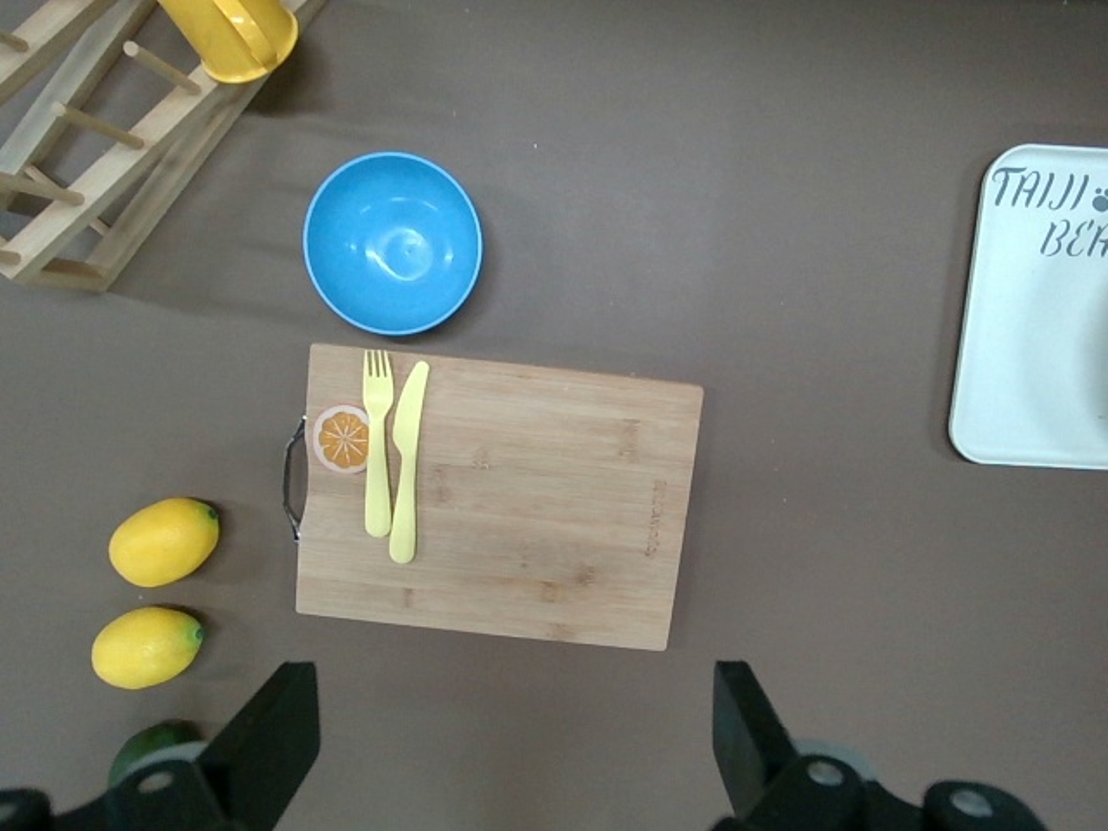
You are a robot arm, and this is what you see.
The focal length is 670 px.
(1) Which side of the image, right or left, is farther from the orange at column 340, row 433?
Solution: right
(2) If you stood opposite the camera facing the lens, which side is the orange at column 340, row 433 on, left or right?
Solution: right
